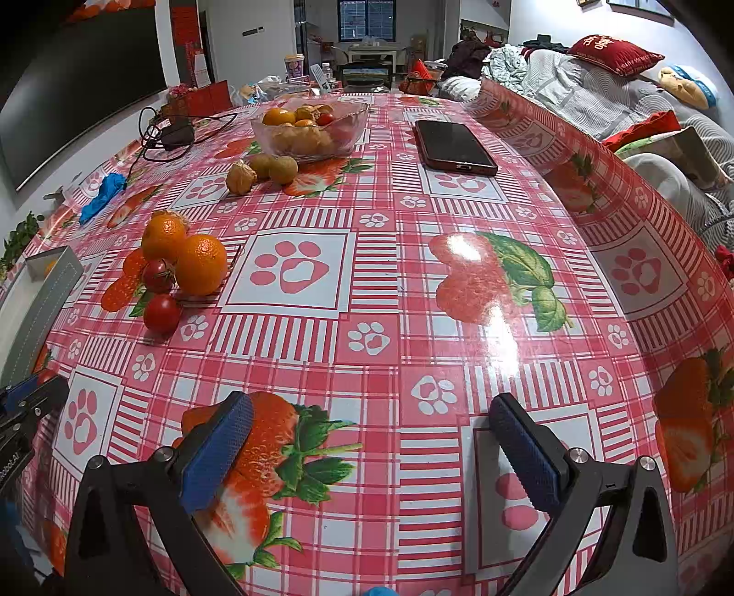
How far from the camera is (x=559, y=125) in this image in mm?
219

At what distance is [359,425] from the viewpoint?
0.11m

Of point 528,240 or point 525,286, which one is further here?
point 528,240

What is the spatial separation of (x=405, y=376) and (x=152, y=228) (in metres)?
0.19

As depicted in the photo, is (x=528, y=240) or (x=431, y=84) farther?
(x=431, y=84)

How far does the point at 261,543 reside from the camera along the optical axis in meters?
0.07

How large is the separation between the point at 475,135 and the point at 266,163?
28.5 centimetres

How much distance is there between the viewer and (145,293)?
0.15m

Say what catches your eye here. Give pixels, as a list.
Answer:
- glass fruit bowl [312, 132]

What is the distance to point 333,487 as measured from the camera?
0.302 ft

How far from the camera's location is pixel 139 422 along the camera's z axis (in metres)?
0.10

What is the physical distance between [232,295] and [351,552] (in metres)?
0.14

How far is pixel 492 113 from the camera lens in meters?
0.38

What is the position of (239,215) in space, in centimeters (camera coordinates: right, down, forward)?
(-10.3, -7.8, 19.8)

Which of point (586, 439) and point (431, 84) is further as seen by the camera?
point (431, 84)

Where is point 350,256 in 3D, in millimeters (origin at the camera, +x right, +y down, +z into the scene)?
(-12, -34, 165)

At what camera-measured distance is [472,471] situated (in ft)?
0.31

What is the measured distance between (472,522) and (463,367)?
69mm
